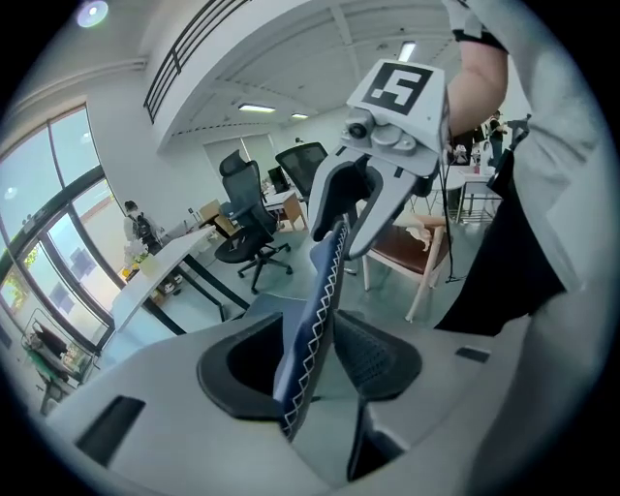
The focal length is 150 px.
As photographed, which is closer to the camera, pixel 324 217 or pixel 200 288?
pixel 324 217

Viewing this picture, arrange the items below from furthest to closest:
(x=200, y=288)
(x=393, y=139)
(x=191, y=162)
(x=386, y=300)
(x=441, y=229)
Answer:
(x=191, y=162) → (x=200, y=288) → (x=386, y=300) → (x=441, y=229) → (x=393, y=139)

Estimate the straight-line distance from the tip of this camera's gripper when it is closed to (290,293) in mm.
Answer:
1158

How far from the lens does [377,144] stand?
4.45 inches

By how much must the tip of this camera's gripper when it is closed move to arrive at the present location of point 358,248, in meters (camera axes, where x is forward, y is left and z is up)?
(0.014, -0.036, 0.050)

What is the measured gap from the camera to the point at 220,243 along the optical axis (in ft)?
9.302

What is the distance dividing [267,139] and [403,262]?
679.2cm

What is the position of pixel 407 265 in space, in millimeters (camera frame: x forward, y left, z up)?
(550, -420, -90)

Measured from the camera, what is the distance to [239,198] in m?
1.300

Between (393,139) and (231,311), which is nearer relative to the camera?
(393,139)

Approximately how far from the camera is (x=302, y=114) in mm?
4307

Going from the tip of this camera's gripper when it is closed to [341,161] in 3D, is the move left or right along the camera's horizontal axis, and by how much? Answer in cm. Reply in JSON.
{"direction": "right", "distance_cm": 2.7}

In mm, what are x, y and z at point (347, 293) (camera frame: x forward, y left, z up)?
(1038, -287, -360)

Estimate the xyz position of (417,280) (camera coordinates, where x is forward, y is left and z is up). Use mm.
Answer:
(542, -471, -155)

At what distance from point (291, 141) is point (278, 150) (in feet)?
3.182

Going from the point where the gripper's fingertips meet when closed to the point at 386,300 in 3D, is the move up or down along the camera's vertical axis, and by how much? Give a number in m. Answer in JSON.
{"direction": "down", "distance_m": 0.329}

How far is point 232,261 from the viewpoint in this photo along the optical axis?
3.552 feet

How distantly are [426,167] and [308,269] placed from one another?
1.307 metres

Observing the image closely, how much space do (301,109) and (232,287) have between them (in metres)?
5.683

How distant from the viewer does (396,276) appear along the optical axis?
1.012 metres

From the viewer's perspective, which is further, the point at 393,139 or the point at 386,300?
the point at 386,300

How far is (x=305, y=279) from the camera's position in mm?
1276

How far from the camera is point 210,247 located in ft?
9.249

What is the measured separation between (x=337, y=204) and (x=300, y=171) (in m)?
0.975

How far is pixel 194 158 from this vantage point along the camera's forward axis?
9.380 feet

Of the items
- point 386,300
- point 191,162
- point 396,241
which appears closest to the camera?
point 396,241

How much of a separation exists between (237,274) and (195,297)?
0.685 metres
